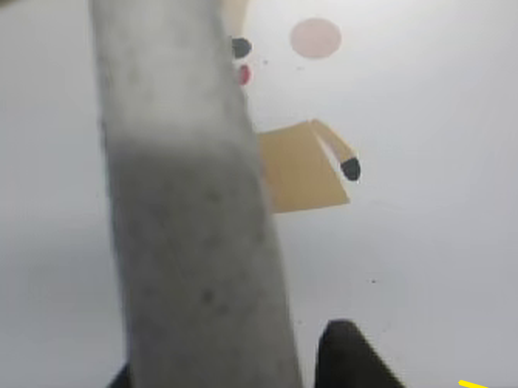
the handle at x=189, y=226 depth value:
77 mm
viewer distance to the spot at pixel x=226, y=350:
78 mm
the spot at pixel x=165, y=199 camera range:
77 mm
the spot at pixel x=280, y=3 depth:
205 mm
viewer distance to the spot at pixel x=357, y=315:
218 mm
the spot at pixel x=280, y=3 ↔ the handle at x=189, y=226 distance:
139 mm
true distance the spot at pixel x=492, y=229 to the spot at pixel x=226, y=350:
151 mm
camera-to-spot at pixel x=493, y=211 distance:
212 mm
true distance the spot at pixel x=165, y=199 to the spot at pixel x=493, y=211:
154 mm
